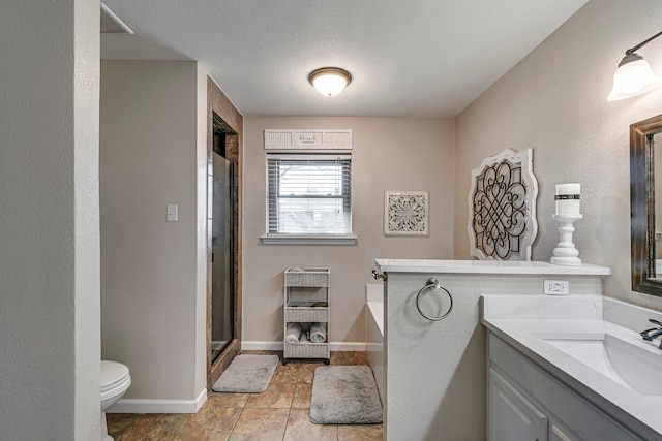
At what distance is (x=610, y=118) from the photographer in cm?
137

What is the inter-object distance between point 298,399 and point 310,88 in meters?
2.36

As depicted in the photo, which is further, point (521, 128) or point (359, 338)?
point (359, 338)

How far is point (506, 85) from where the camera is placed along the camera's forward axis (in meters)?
2.17

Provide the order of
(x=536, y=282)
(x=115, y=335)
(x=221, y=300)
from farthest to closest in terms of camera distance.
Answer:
(x=221, y=300), (x=115, y=335), (x=536, y=282)

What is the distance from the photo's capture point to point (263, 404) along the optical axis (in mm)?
2133

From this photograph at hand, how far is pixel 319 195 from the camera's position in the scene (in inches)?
122

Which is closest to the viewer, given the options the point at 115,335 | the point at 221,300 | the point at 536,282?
the point at 536,282

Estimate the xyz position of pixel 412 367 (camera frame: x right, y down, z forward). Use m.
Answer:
(0.39, 0.70, 1.46)

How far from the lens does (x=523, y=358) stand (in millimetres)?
1146

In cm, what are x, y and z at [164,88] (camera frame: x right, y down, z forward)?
(-112, -89, 205)

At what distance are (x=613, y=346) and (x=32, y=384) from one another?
2.12 metres

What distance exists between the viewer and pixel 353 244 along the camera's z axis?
10.0 feet

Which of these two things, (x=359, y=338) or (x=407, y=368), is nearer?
(x=407, y=368)

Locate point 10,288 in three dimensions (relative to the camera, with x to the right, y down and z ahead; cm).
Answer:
(-108, 23, 103)

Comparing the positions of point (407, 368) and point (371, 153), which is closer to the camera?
point (407, 368)

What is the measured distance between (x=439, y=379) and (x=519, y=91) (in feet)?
6.10

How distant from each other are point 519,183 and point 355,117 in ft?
5.47

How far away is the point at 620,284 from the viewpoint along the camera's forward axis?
1.33 metres

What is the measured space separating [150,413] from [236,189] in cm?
188

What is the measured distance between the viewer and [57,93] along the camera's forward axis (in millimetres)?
1016

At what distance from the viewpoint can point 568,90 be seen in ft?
5.23

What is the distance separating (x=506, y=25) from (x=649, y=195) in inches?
43.1
